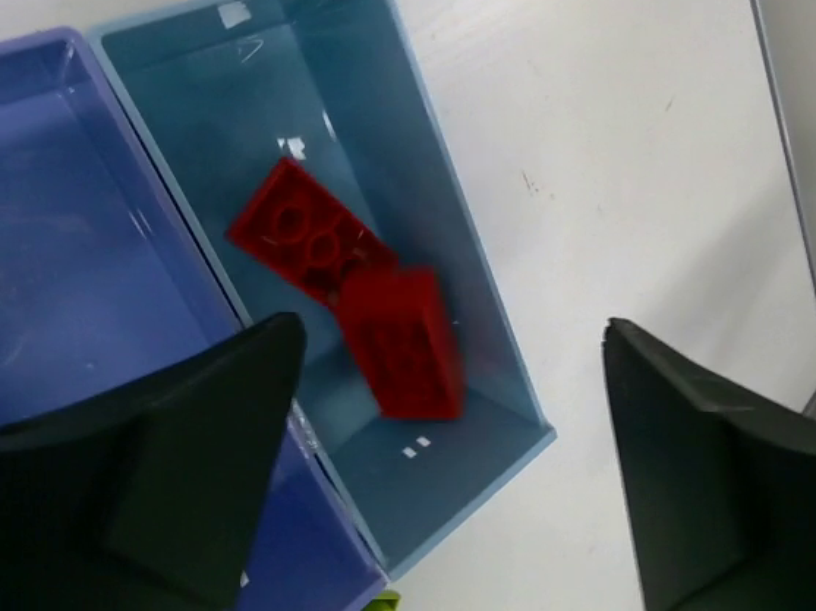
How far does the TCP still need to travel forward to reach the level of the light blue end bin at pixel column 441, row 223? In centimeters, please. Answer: About 5.2 cm, forward only.
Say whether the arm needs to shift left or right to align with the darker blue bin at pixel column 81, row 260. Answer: Easy: left.
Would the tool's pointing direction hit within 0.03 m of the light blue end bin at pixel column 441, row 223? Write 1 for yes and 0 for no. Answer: 1
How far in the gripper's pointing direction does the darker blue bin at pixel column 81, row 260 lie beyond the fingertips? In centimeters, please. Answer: Approximately 3.1 cm.
